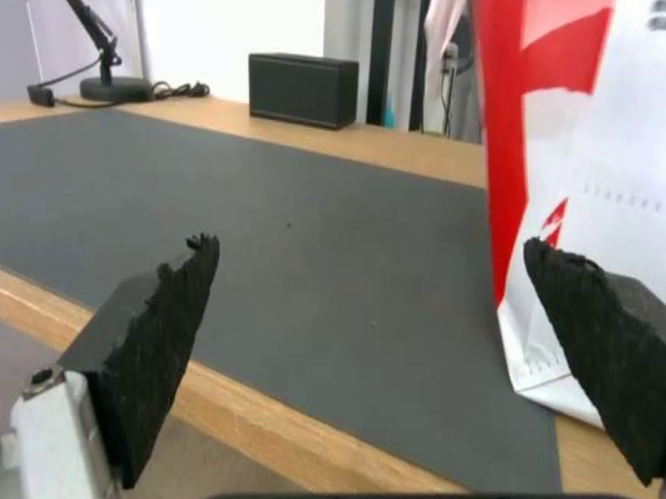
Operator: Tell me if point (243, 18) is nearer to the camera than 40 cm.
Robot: No
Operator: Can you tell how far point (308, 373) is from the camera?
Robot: Approx. 25.2 cm
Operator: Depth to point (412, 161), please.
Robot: Approx. 62.2 cm
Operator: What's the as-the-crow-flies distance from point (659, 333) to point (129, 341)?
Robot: Approx. 11.5 cm
